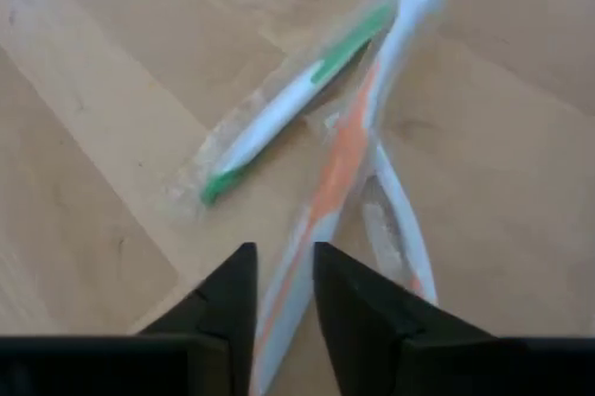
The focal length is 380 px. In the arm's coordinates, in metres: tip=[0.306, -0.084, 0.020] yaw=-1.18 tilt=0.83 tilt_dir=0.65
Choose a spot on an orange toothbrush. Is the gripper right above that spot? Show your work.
Orange toothbrush: pixel (332, 171)
Spot straight below the gripper: (295, 274)
Error right in the image ~ 0.015 m
Error up in the image ~ 0.037 m
Image right, in the arm's axes = (cos(yaw), sin(yaw)) = (cos(-1.18), sin(-1.18)) = (0.381, -0.925)
Image up, in the arm's axes = (-sin(yaw), cos(yaw)) = (0.925, 0.381)
Move = error right * image right + error up * image up = 0.015 * (0.381, -0.925) + 0.037 * (0.925, 0.381) = (0.040, 0.000) m
Goal = tip + move = (0.306, -0.084) + (0.040, 0.000) = (0.346, -0.084) m
Length of the move = sqrt(0.040**2 + 0.000**2) = 0.040 m
Lined up (within 0.02 m)? 0.040 >= 0.02, so no
